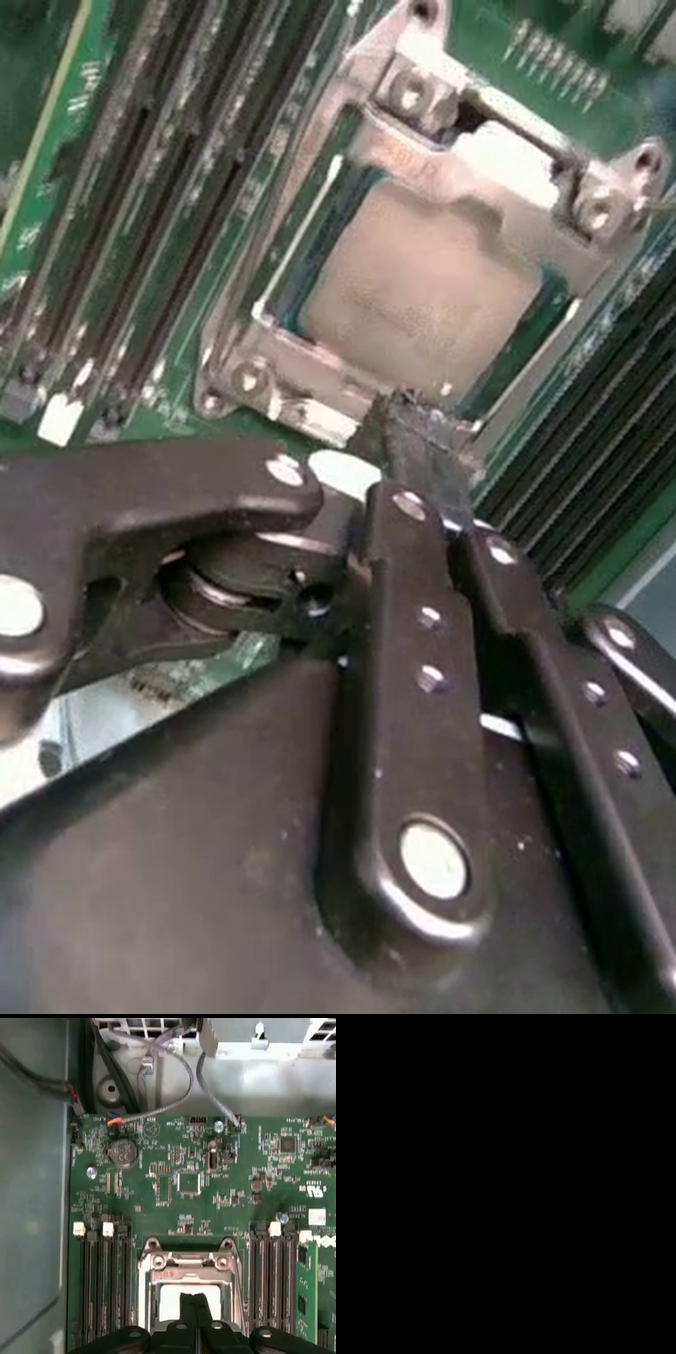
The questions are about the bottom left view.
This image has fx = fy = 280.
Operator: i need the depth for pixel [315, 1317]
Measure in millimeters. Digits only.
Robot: 167
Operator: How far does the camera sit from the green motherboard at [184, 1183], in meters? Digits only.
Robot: 0.206
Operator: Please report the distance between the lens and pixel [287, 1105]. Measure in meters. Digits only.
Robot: 0.219
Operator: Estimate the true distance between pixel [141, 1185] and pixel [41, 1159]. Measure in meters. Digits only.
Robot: 0.069
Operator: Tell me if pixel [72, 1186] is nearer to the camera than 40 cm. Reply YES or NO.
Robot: YES
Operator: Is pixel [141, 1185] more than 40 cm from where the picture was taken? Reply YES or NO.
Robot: NO
